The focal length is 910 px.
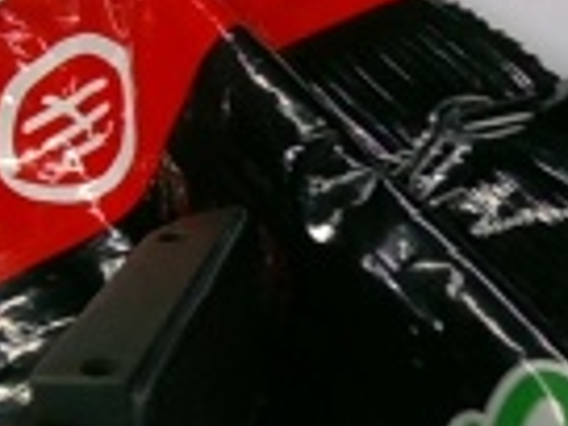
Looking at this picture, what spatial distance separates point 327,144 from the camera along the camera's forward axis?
0.345 ft

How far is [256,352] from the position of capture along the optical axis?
0.297 feet

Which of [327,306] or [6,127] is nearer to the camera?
[327,306]

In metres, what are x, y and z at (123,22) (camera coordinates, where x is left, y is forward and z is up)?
(0.022, 0.137, 0.028)

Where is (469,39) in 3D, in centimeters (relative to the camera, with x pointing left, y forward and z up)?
(-2.4, 11.6, 2.3)

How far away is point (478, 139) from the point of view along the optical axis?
100mm

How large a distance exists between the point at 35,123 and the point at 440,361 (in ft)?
0.254

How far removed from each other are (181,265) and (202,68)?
47 millimetres

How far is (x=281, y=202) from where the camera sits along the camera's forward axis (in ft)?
0.351

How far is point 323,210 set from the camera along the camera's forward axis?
102mm

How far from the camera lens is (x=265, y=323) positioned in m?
0.092

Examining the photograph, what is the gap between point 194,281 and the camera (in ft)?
0.263

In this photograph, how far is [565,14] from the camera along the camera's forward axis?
14.1 centimetres

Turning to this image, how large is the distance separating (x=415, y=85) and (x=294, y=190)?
20 millimetres

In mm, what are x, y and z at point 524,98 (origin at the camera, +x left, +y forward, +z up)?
(-29, 104, 14)

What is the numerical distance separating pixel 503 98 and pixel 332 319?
0.109ft

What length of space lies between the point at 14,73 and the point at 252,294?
0.069 metres

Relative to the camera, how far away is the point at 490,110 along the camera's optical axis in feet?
0.339

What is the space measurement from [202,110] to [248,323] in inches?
1.54
